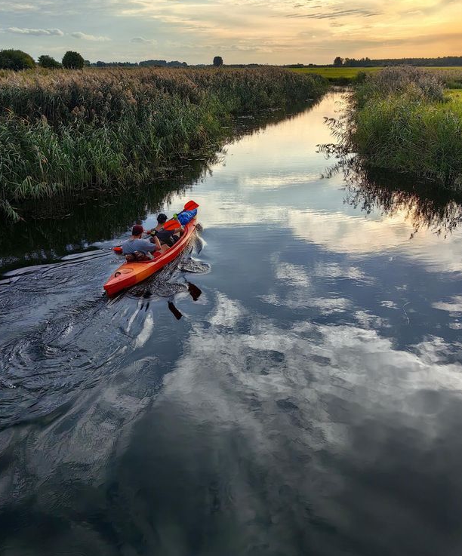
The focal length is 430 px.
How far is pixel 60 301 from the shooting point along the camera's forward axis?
22.6 feet

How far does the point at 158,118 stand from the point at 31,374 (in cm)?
1310

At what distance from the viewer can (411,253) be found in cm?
926

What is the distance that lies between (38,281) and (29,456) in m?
4.03

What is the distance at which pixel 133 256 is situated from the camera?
7907 mm

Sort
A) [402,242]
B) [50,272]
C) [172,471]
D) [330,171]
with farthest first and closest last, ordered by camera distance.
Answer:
[330,171] → [402,242] → [50,272] → [172,471]

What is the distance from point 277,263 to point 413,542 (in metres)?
5.72

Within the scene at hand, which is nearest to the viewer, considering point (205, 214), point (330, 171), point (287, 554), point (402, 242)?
point (287, 554)

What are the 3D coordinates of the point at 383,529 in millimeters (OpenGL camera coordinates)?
(1289, -2131, -3638)

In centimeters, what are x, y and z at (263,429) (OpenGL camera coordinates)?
(35, -164, -464)

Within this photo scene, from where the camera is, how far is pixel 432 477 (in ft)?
13.5

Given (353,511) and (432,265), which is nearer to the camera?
(353,511)

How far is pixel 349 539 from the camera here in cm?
356

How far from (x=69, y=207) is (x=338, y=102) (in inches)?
1271

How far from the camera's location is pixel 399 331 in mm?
6372

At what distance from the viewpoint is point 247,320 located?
6.67m

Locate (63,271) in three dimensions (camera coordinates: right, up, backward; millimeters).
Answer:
(-3145, 128, -8070)

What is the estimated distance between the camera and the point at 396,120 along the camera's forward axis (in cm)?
1576

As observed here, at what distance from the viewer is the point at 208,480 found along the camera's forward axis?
4.09m

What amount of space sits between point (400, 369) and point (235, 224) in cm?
630

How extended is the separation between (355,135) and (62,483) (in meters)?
18.6

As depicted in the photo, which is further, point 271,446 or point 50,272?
point 50,272

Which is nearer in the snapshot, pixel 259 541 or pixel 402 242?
pixel 259 541
